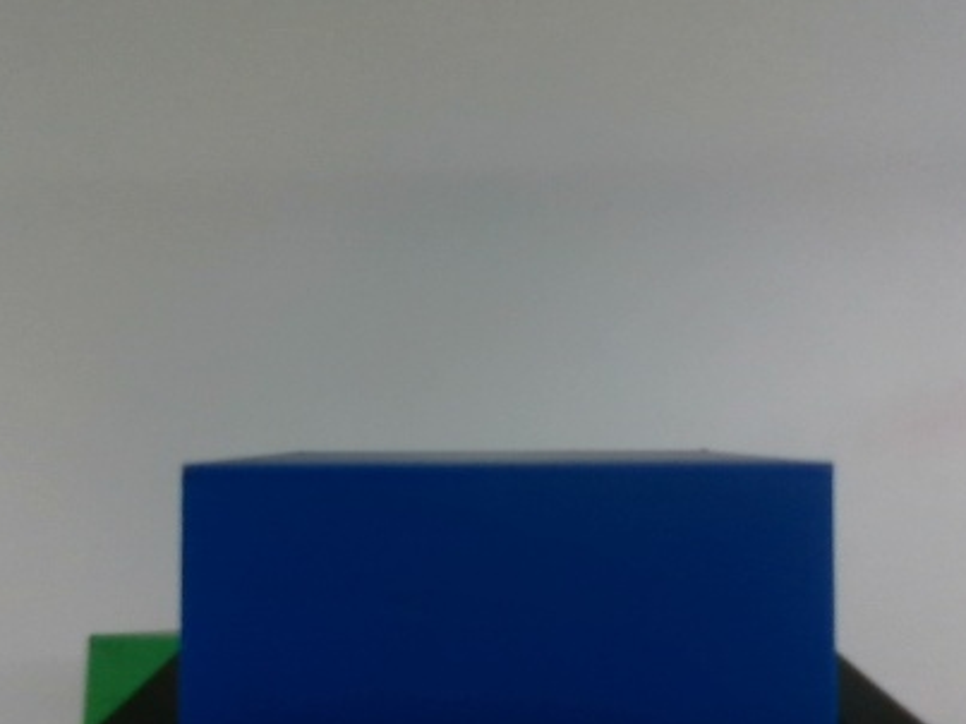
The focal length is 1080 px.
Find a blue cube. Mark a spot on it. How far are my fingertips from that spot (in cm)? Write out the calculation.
Where the fingertips would meet: at (510, 709), depth ≈ 11.9 cm
Blue cube: at (504, 655), depth ≈ 8.5 cm
Forward = object depth − fingertip depth = 8.5 − 11.9 = -3.4 cm
Right of the fingertips ≈ -0.3 cm
Down from the fingertips ≈ -1.3 cm
Straight-line distance = √(forward² + right² + down²) = √((-3.4)² + (-0.3)² + (-1.3)²) = 3.7 cm
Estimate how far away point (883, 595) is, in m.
0.308
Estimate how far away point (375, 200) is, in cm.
34.9
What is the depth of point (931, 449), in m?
0.315
